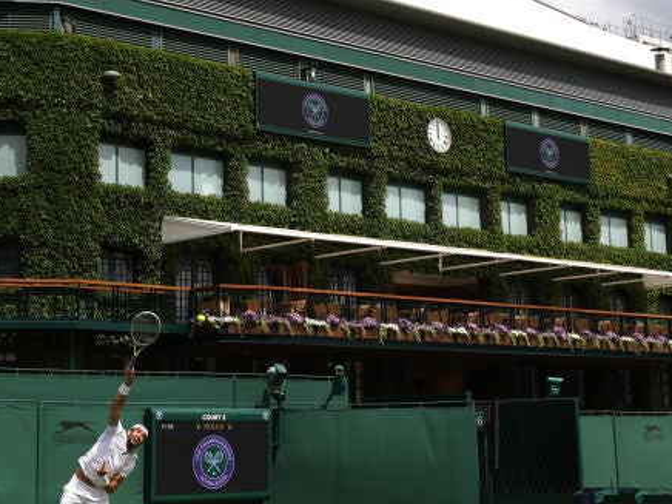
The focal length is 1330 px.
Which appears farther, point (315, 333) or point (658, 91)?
point (658, 91)

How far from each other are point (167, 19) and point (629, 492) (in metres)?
23.7

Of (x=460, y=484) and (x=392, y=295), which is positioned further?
(x=392, y=295)

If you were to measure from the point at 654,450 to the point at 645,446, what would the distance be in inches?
13.1

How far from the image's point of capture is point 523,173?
53.9m

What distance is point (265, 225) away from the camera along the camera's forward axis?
45399 millimetres

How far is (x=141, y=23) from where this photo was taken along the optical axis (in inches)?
1702

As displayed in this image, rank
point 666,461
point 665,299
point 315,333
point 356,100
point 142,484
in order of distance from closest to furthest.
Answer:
point 142,484 → point 666,461 → point 315,333 → point 356,100 → point 665,299

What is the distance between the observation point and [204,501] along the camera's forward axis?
2679 centimetres

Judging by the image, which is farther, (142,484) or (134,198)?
(134,198)

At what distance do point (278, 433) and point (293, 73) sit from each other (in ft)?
70.9

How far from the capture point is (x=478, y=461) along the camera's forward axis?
97.9ft

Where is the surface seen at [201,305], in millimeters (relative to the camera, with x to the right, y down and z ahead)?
(-4095, 1632, 40423)

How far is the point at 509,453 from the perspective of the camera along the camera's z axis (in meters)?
30.0

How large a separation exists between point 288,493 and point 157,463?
352cm

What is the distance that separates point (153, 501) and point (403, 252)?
74.0 ft

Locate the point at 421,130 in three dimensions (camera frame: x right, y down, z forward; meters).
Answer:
(3.20, -4.59, 50.37)

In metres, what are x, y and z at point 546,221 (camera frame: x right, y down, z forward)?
(8.40, -1.26, 54.31)

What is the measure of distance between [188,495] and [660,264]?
36883mm

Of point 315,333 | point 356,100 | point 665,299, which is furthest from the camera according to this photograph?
point 665,299

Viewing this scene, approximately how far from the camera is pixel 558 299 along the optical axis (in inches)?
2124

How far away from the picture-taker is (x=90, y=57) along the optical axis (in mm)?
40766

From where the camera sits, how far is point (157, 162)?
42.3 m
